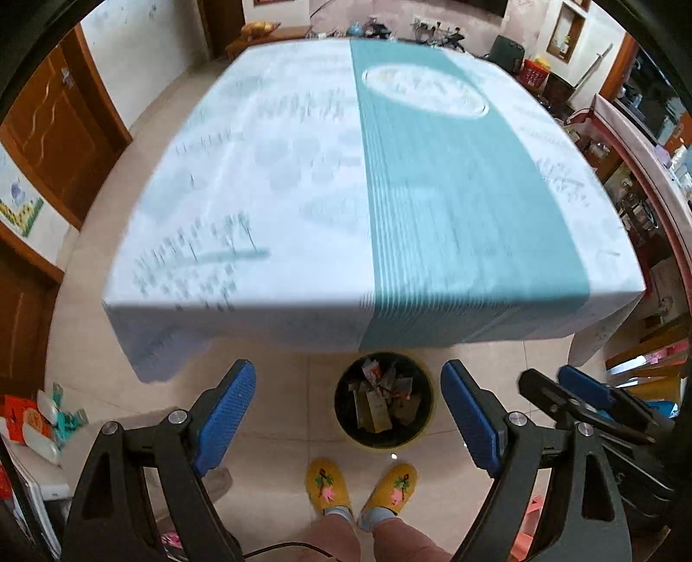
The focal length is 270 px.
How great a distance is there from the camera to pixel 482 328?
229mm

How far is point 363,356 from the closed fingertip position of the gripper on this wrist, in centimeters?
46.3

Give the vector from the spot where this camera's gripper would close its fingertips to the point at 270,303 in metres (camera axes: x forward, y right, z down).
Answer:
(0.043, -0.049, -0.028)

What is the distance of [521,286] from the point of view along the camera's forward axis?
0.182 m

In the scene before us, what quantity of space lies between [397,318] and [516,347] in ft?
2.854

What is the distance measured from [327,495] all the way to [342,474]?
0.096 m

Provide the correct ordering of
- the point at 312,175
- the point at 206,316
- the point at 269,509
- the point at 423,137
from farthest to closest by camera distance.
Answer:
the point at 269,509, the point at 423,137, the point at 312,175, the point at 206,316

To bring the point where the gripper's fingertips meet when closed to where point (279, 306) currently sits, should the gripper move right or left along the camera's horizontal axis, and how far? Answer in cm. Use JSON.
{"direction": "left", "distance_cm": 4.4}

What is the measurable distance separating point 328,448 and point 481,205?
2.468 feet

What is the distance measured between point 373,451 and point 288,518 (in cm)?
46.1

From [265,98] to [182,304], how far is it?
0.964 feet

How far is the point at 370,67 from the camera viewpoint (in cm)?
32.8

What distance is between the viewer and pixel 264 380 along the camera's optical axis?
773 mm

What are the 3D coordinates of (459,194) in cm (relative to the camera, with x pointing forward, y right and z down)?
(21.4, 10.4, -8.9)

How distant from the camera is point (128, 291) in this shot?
17.2 centimetres

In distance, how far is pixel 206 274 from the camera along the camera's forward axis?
0.586ft

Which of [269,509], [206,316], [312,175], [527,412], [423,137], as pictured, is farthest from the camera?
[527,412]

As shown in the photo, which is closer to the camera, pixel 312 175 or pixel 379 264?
pixel 379 264

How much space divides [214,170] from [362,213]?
0.517ft

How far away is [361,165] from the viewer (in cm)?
22.3

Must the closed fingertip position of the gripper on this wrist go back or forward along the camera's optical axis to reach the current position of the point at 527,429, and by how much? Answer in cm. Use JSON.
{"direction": "back", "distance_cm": 6.8}

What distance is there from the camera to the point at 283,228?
7.66 inches

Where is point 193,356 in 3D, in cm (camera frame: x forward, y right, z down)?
(30.5, -20.0, 8.5)

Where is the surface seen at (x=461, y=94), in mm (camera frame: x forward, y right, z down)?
(306, 185, -317)

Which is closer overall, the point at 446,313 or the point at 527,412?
the point at 446,313

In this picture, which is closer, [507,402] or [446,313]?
[446,313]

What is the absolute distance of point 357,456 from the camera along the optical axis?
0.689 m
